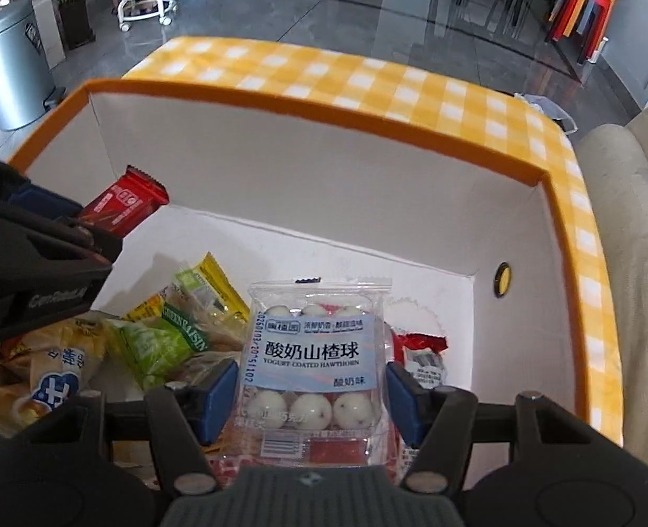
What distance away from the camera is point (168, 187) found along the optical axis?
0.889 ft

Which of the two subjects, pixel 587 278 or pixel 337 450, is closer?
pixel 337 450

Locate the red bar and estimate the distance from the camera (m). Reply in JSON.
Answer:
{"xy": [128, 201], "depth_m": 0.182}

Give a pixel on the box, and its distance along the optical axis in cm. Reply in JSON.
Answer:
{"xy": [318, 115], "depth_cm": 20.1}

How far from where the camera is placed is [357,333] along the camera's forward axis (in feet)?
0.464

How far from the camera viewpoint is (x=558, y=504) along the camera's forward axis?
0.045 metres

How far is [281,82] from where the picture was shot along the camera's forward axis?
1.347 ft

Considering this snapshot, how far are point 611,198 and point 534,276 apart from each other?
0.479 metres

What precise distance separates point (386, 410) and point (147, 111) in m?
0.213

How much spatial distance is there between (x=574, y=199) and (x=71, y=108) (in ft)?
1.508

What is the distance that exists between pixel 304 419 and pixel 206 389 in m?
0.037

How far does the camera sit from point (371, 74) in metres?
0.439

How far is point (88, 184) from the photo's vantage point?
238 millimetres

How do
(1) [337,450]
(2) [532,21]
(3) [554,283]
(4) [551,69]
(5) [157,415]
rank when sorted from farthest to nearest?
(2) [532,21], (4) [551,69], (3) [554,283], (1) [337,450], (5) [157,415]

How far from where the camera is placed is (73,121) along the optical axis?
0.202 meters

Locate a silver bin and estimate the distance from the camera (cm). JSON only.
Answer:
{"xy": [10, 62], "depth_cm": 77.3}

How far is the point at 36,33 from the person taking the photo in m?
0.807

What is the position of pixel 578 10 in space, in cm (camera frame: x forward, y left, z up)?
(159.7, -150.0, 149.2)

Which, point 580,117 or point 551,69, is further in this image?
point 551,69

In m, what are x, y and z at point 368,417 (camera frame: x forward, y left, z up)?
(0.123, -0.015, -0.050)
